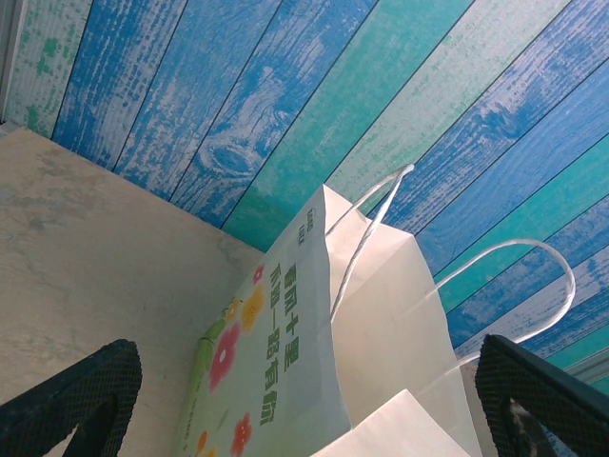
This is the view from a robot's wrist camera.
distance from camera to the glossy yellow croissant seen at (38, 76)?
I can't see the glossy yellow croissant here.
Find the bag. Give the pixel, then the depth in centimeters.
(286, 372), 23.6 cm
